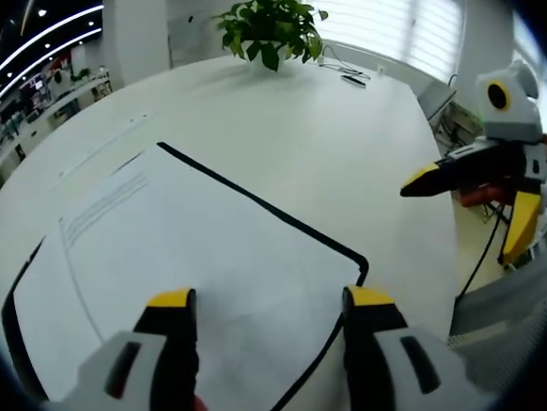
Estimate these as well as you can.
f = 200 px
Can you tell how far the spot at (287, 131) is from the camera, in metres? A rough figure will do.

0.30 m, roughly.

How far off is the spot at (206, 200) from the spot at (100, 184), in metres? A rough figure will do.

I get 0.17 m.

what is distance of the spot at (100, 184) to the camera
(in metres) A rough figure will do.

It's roughly 0.19 m from the lens.

